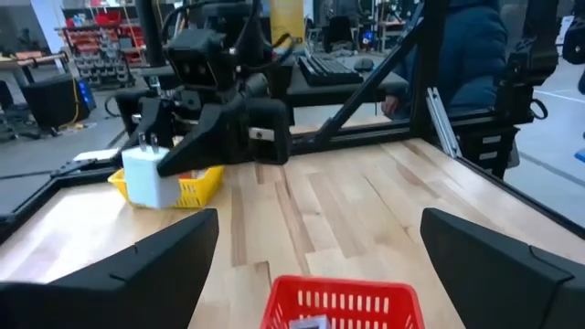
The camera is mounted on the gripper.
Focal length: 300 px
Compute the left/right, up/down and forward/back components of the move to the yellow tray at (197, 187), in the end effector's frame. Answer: 15.3 cm to the left, 12.0 cm down, 29.8 cm forward
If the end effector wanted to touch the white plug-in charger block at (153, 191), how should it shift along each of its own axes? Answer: 12.5 cm to the left, 4.4 cm down, 11.9 cm forward
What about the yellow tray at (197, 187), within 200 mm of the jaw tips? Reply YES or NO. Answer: NO
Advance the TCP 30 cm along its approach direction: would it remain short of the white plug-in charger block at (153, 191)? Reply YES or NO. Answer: NO
